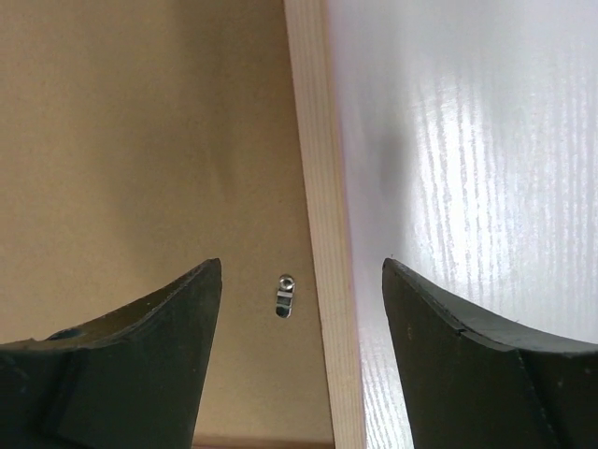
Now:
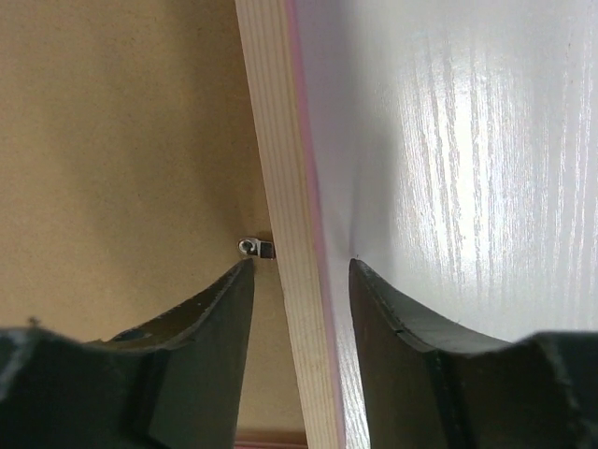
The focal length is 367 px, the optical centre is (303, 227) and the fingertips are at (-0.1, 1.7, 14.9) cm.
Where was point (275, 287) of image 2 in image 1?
[310, 318]
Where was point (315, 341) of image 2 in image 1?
[347, 364]
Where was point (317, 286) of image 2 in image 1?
[350, 317]
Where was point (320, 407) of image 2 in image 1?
[348, 421]
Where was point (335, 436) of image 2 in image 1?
[360, 446]
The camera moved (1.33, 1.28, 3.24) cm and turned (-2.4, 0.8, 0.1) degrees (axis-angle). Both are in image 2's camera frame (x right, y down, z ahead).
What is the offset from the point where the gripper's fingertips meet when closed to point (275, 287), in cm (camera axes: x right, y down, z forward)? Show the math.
In image 1: (310, 318)
Lens distortion: small
Corrected for the turn = (310, 318) rotated by (2.4, -0.8, -0.1) degrees = (305, 302)
Disparity in x = 305 − 275 = 30 px
Pixels from centre = 305 − 303 = 2 px
Depth = (focal length × move right − pixels from centre × move ahead) / disparity = (367 × 1.33 − 2 × 3.24) / 30 = (488.11 − 6.48) / 30 = 481.63 / 30 = 16.1 cm
Right of the camera = (x − centre x) × depth / focal length = (275 − 303) × 16.1 / 367 = -1.2 cm
Down from the camera = (y − centre y) × depth / focal length = (287 − 227) × 16.1 / 367 = 2.6 cm
Offset = (right, down, depth) − fingertips = (-1.2, 2.6, 16.1) − (-0.1, 1.7, 14.9) = (-1.1, 0.9, 1.2) cm
Between the fingers? maybe
